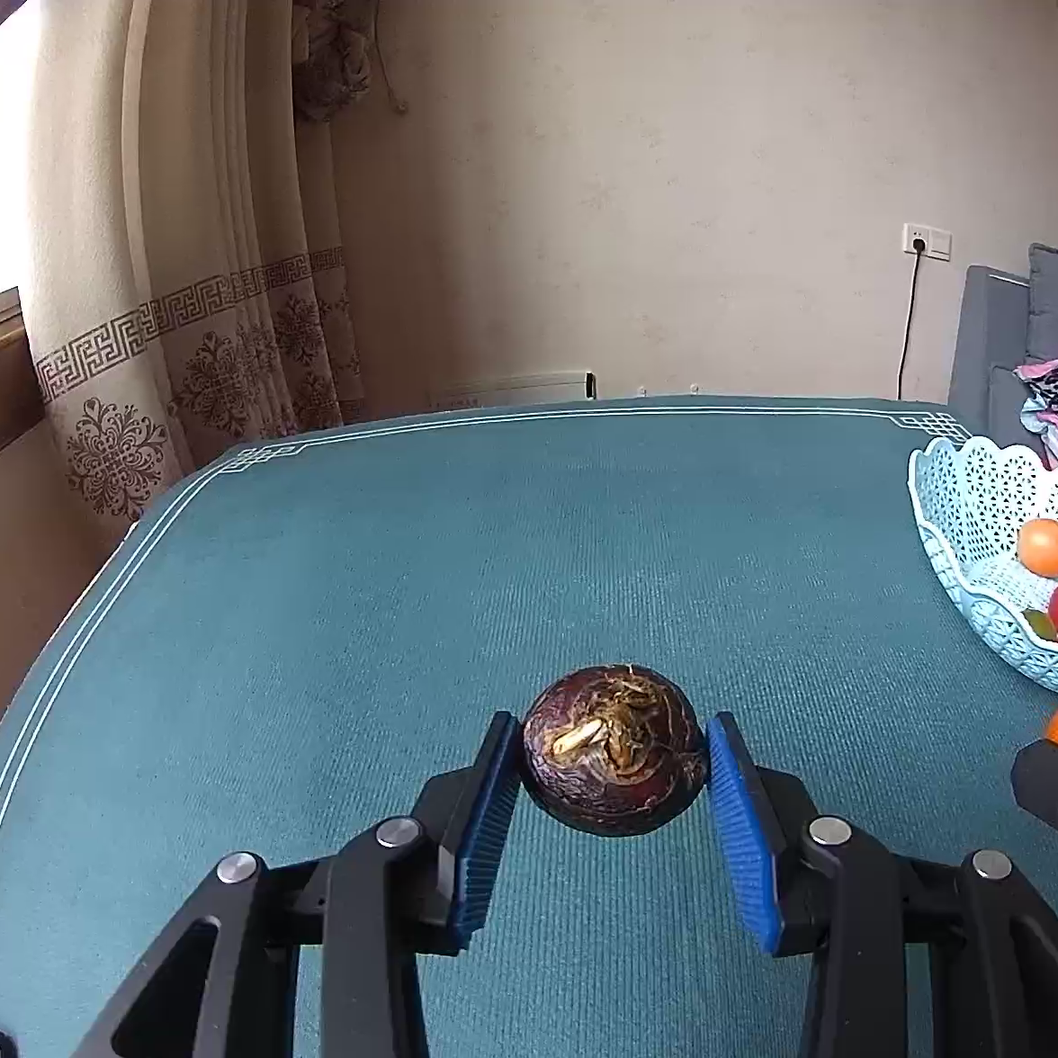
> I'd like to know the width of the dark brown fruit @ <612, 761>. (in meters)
0.040
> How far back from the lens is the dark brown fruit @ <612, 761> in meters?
0.106
